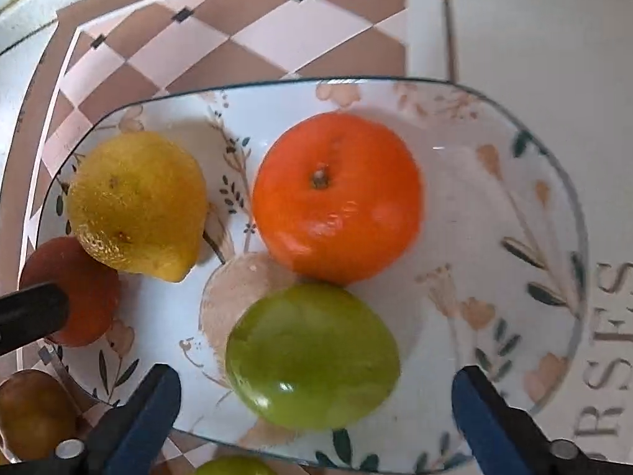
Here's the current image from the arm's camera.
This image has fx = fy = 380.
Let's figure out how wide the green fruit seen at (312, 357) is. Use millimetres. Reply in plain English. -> A gripper closing on the green fruit seen at (312, 357) needs an opening of about 52 mm.
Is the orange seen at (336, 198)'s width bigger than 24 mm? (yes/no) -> Yes
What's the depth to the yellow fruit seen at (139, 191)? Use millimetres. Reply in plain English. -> The camera is separated from the yellow fruit seen at (139, 191) by 127 mm.
